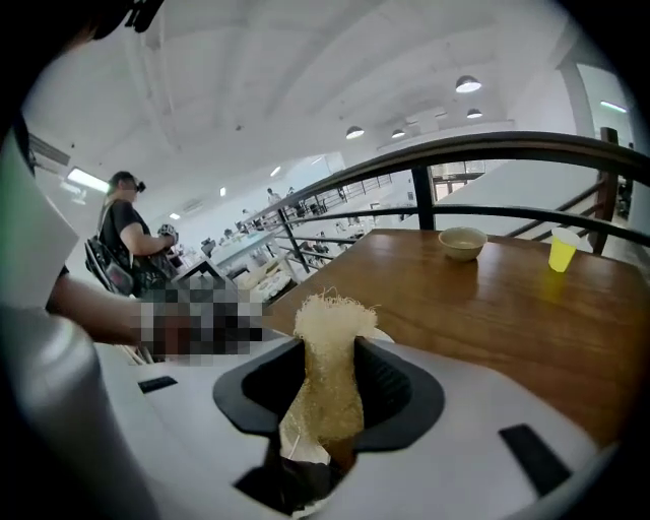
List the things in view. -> In view are a black and white gripper, a pale fibrous scrubber, a wooden table, a bowl, a yellow cup, a dark railing, ceiling lights and people.
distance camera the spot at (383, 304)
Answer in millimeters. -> Roughly 290 mm.
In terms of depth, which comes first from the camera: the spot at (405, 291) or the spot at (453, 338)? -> The spot at (453, 338), I think.
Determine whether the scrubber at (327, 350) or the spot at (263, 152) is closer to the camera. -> The scrubber at (327, 350) sits closer.
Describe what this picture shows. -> A gripper holds a pale, fibrous scrubber in front of a brown wooden table by a dark railing, in a large white hall with people in the background.
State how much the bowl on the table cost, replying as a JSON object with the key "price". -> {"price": "can't tell from the photo"}
